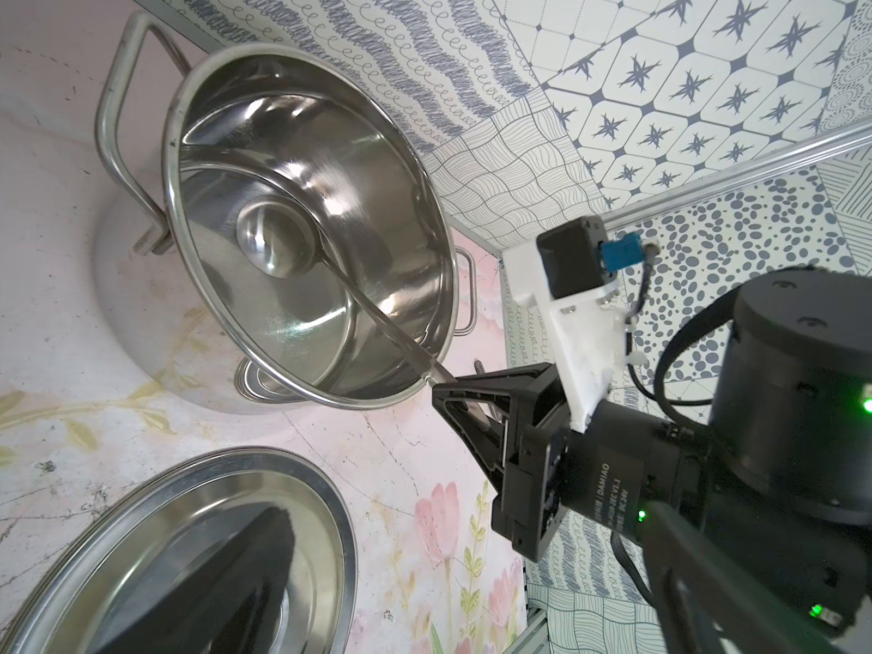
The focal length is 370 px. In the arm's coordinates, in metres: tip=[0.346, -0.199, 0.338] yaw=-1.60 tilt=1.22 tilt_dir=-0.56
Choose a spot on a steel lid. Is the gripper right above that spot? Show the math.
Steel lid: pixel (169, 525)
Going straight down, the gripper lands at: (104, 524)
Offset right in the image ≈ 0.039 m
Offset up in the image ≈ -0.001 m
Image right, in the arm's axes = (cos(yaw), sin(yaw)) = (cos(-1.60), sin(-1.60)) = (-0.029, -1.000)
Image up, in the arm's axes = (-sin(yaw), cos(yaw)) = (1.000, -0.029)
Move = offset right × image right + offset up × image up = 0.039 × (-0.029, -1.000) + (-0.001) × (1.000, -0.029) = (-0.002, -0.039) m
Target = tip + move = (0.346, -0.199) + (-0.002, -0.039) = (0.344, -0.238) m
Length of the move = √((-0.002)² + (-0.039)²) = 0.039 m
Lined up (within 0.02 m)? 0.039 ≥ 0.02, so no
